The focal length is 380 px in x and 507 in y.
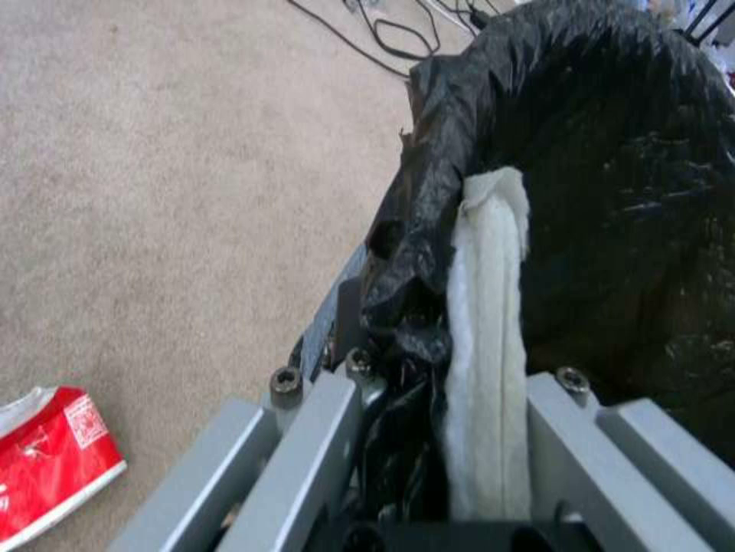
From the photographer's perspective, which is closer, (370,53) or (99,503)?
(99,503)

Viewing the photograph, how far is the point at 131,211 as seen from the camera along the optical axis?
1.764 ft

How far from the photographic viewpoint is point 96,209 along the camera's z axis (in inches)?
20.63

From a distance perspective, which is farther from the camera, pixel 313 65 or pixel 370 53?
pixel 370 53

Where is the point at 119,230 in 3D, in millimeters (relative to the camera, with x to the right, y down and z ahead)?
(-344, -45, 516)

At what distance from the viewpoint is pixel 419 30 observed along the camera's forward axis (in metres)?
1.245

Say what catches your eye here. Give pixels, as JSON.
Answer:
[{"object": "black plastic bag", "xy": [612, 192]}]

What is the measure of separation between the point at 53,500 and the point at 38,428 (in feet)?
0.169

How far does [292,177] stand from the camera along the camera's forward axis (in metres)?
0.678

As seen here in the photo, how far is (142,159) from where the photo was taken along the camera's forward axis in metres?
0.597

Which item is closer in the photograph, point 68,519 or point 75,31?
point 68,519

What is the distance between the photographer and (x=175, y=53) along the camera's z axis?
30.62 inches

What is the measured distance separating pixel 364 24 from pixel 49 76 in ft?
2.623

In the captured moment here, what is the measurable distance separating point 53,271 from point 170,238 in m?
0.135

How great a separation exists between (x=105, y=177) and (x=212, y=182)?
0.491ft

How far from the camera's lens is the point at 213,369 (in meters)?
0.452

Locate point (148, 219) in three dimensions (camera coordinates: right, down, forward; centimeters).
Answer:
(-31.6, -5.8, 54.0)

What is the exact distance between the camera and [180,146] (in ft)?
2.094
